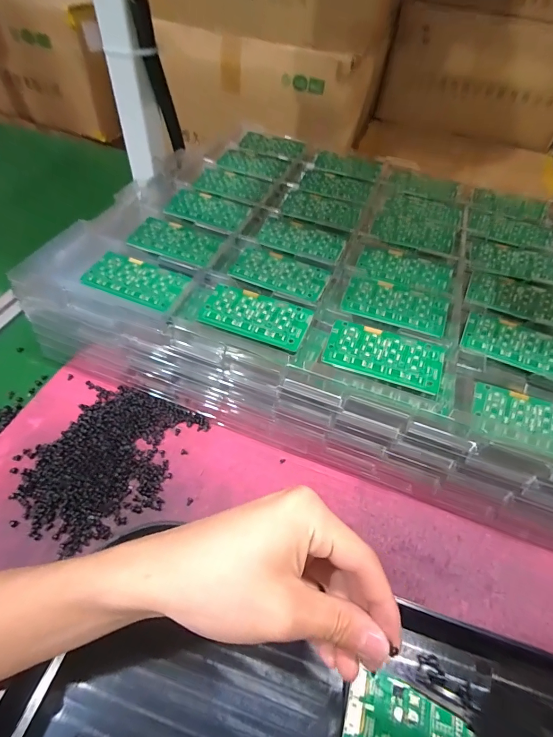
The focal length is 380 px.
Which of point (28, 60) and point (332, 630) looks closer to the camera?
point (332, 630)

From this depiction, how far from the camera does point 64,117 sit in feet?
3.10

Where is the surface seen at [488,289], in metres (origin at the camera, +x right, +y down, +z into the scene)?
(0.215, -0.080, 0.387)

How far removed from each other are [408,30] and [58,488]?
136.7 centimetres

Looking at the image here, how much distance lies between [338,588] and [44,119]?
1250mm

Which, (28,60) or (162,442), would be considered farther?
(28,60)

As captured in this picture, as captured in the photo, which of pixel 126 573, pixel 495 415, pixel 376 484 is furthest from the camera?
pixel 376 484

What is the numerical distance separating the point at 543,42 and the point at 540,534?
4.203 ft

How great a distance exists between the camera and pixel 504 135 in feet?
3.73

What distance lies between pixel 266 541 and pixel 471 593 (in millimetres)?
221

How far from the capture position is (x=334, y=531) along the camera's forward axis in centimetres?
19.0

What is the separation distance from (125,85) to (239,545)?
53.5cm

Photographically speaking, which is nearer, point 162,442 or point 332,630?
point 332,630

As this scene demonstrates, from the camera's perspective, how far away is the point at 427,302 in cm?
36.0

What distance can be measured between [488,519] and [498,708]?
212 millimetres

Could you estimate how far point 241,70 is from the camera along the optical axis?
0.79 m

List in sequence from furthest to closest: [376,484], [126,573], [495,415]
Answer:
[376,484], [495,415], [126,573]

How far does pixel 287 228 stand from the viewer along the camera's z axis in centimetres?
42.5

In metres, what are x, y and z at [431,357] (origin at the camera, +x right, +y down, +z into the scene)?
(0.128, -0.009, 0.314)

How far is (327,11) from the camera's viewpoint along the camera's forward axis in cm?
70.6

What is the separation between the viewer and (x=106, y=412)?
362 mm

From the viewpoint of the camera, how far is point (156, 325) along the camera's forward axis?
0.33 metres

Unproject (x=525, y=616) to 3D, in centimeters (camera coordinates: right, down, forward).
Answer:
(18.9, 18.9, 29.0)
